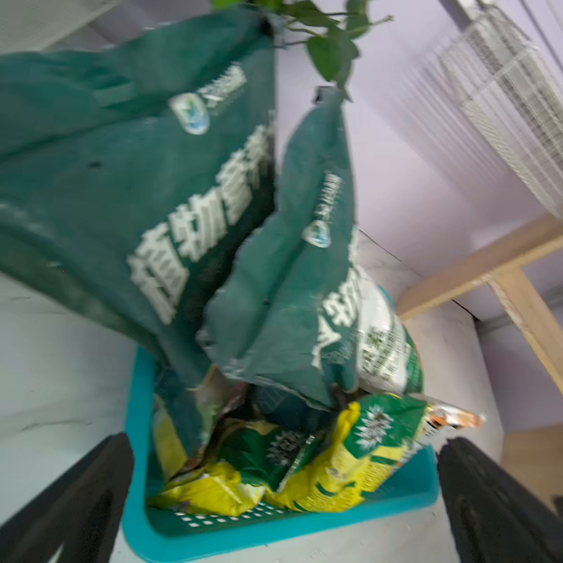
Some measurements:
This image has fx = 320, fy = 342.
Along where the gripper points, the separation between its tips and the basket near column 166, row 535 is 4.5 centimeters.
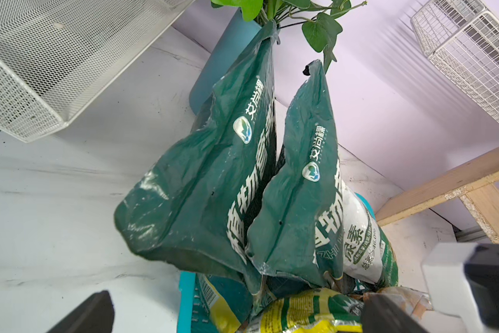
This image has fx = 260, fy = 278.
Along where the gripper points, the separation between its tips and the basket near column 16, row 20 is 32.1 centimeters.
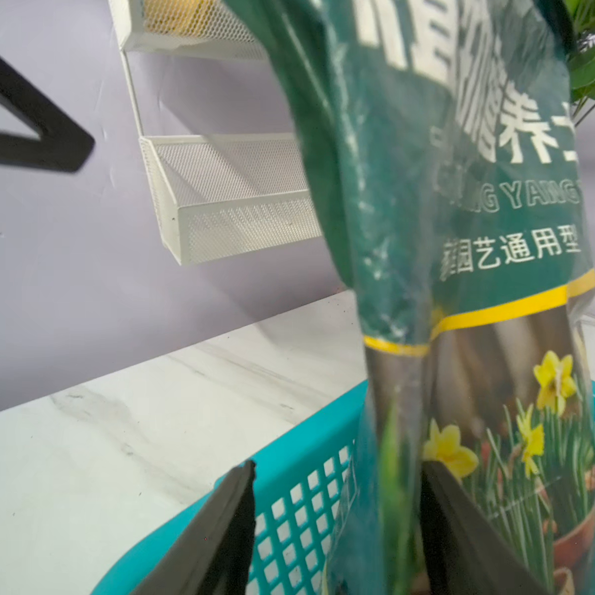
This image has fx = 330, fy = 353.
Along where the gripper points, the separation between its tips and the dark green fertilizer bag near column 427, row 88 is 1.6 centimeters.
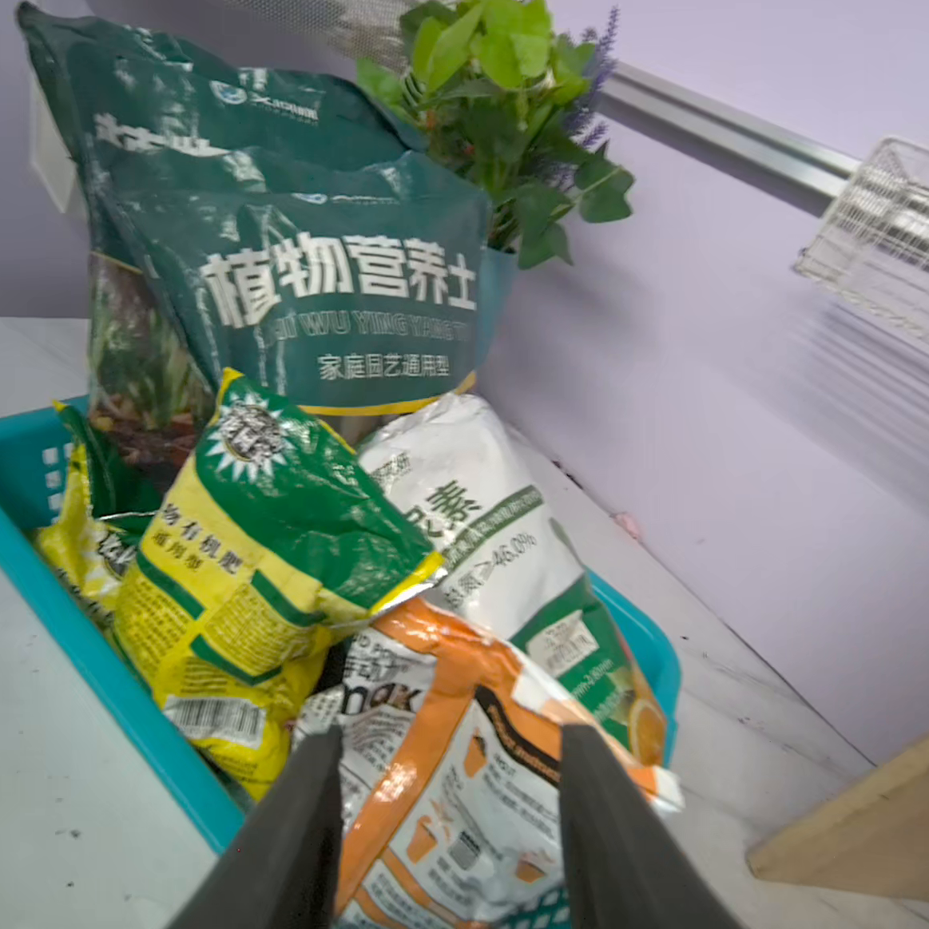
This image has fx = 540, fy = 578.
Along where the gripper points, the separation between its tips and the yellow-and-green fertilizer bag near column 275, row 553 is 9.2 centimeters.
